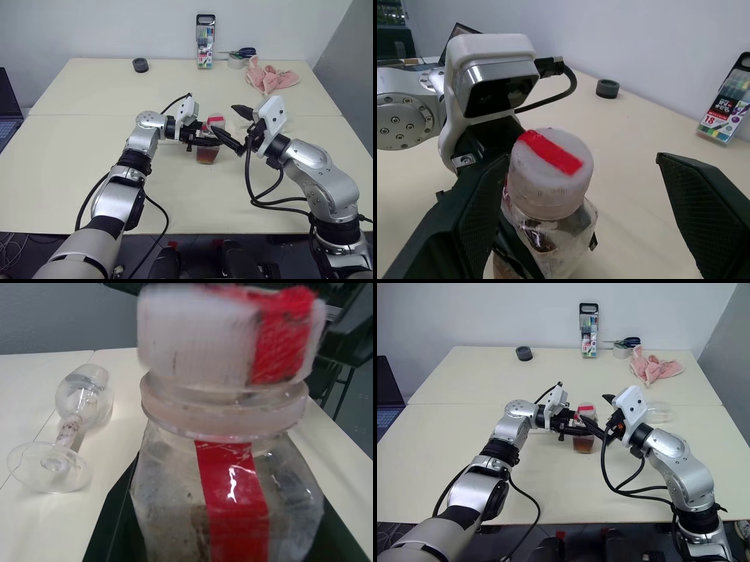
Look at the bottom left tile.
**How far into the scene is the point at column 47, row 497, counting from the camera? Tell me briefly.**
Looks like 23.7 cm.

**As seen in the photo, which lies farther from the camera: the point at column 31, row 547 or the point at column 44, row 475? Answer in a sentence.**
That's the point at column 44, row 475.

**Which one is less deep in the scene, the point at column 322, row 427 or the point at column 6, row 480? Answer in a sentence.**
The point at column 6, row 480 is the nearer one.

**Tell me the distance between the point at column 44, row 475 and the point at column 322, row 427. Answer in a sentence.**
My estimate is 35.8 cm.

**I'd like the distance from the camera to the point at column 72, row 411. Answer in a sentence.**
The point at column 72, row 411 sits about 30.4 cm away.

**Quick one: depth of the point at column 95, row 479? Answer in a sentence.**
I'd estimate 25.3 cm.

